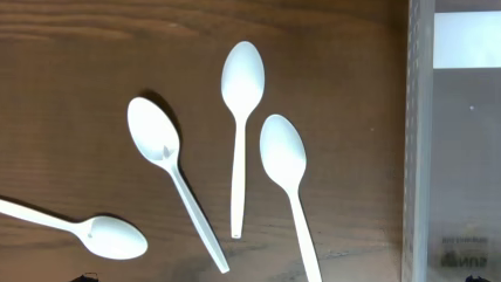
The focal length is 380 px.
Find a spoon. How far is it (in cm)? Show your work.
Location: (155, 136)
Edge pixels: (133, 100), (217, 239)
Size in the image = √((217 - 133)² + (239 - 100)²) = 162 px
Real size ≈ 14.0 cm
Depth = focal length × real size / size in the image = 380 × 14.0 / 162 = 32.8 cm
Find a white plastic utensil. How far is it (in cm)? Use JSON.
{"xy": [111, 238], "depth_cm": 34.1}
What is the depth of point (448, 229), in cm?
31.4
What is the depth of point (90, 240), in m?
0.343
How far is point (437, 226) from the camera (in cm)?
31.5
